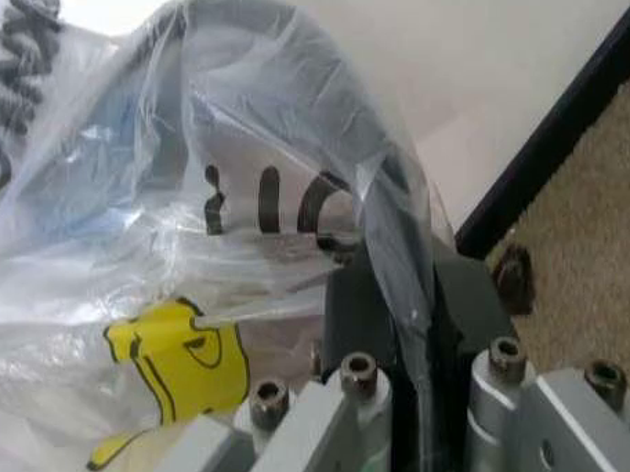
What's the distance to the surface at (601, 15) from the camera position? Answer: 39.8 cm.
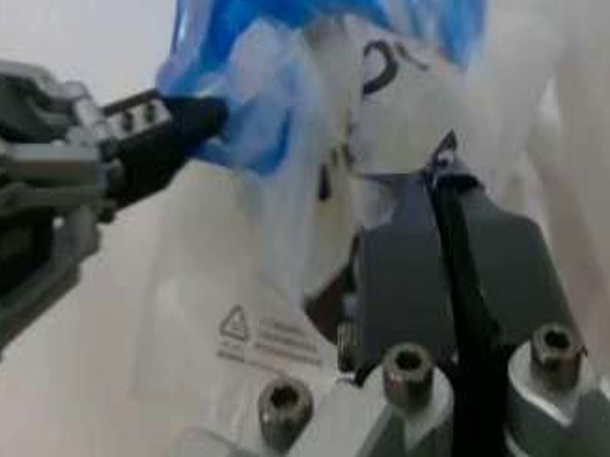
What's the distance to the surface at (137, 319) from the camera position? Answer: 56.2 cm.
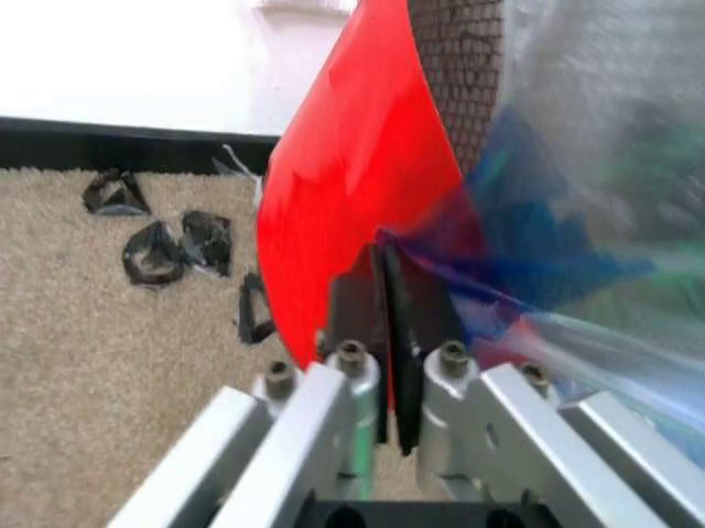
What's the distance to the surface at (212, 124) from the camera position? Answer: 42.8 cm.
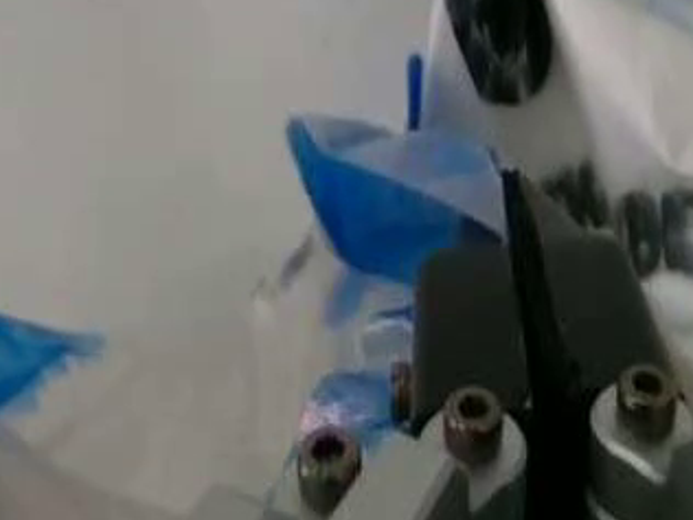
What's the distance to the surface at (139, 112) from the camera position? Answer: 54.8 cm.
